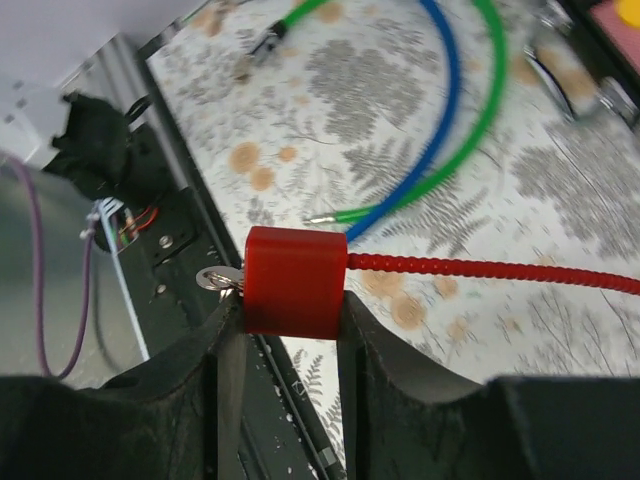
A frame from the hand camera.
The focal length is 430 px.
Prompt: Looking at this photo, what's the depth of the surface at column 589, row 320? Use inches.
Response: ~13.2 inches

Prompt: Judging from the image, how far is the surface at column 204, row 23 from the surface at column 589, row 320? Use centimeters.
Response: ~57.7 centimeters

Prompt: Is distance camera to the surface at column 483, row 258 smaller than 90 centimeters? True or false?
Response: true

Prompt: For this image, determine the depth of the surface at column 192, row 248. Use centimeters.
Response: ~48.0 centimeters

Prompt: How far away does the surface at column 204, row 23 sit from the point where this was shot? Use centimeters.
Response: ~59.6 centimeters

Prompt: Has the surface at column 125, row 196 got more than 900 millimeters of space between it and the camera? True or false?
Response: false

